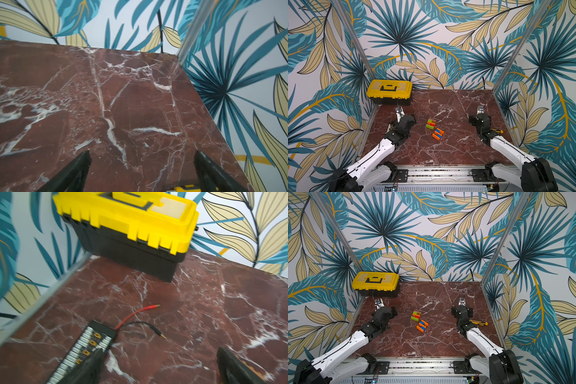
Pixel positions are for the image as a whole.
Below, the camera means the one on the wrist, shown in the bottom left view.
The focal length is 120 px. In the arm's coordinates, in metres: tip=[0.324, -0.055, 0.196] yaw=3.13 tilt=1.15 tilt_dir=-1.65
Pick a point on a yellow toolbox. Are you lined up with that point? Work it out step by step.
Yellow toolbox: at (128, 218)
Going straight down, the gripper lands at: (146, 373)
Gap right in the image: about -0.066 m
Gap up in the image: about 0.254 m
Image right, in the arm's axes = (cos(yaw), sin(yaw)) = (cos(3.13), sin(3.13)) = (-1.000, 0.012)
Image up, in the arm's axes = (-sin(yaw), cos(yaw)) = (-0.012, -1.000)
Move = gap right * image right + gap up * image up = -0.066 * (-1.000, 0.012) + 0.254 * (-0.012, -1.000) = (0.063, -0.255) m
Goal = tip + move = (0.324, -0.055) + (0.063, -0.255) = (0.387, -0.310) m
Length of the move = sqrt(0.063^2 + (-0.255)^2) = 0.263 m
Lined up (within 0.02 m)? 0.263 >= 0.02, so no
